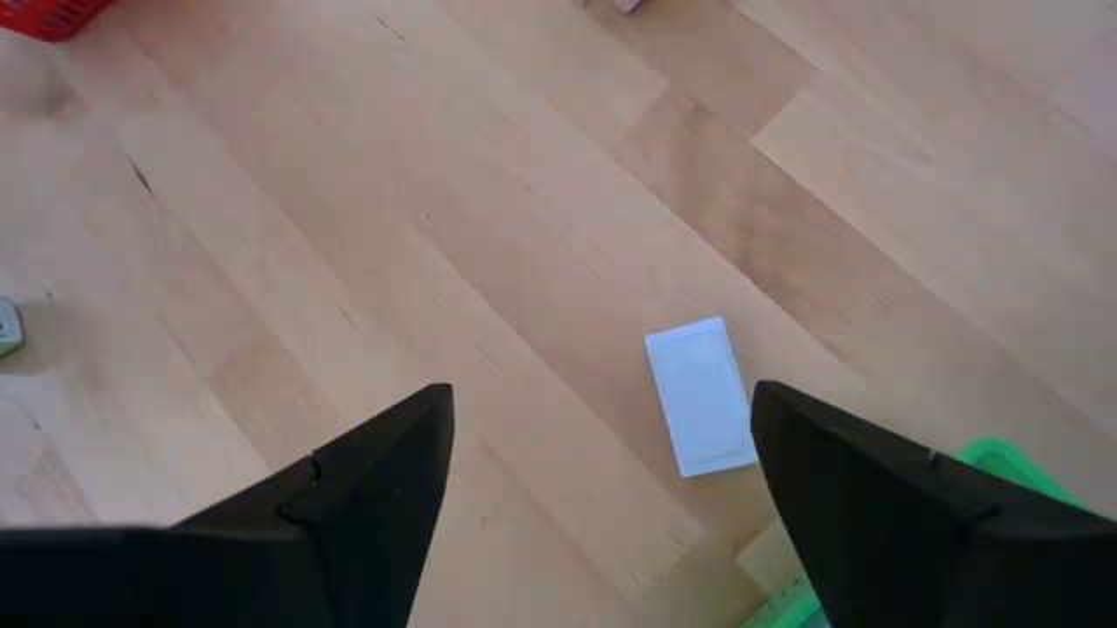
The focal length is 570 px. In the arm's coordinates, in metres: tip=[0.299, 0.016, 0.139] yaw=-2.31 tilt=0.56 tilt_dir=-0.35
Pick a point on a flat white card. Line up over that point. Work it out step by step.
Flat white card: pixel (702, 396)
Going straight down, the gripper lands at: (656, 402)
Gap right in the image: about 0.019 m
Gap up in the image: about 0.003 m
Image right, in the arm's axes = (cos(yaw), sin(yaw)) = (cos(-2.31), sin(-2.31)) = (-0.674, -0.739)
Image up, in the arm's axes = (-sin(yaw), cos(yaw)) = (0.739, -0.674)
Move = gap right * image right + gap up * image up = 0.019 * (-0.674, -0.739) + 0.003 * (0.739, -0.674) = (-0.011, -0.016) m
New position = tip + move = (0.299, 0.016) + (-0.011, -0.016) = (0.288, 0.000) m
Distance to move = sqrt((-0.011)^2 + (-0.016)^2) = 0.019 m
Lined up already (within 0.02 m)? 0.019 < 0.02, so yes
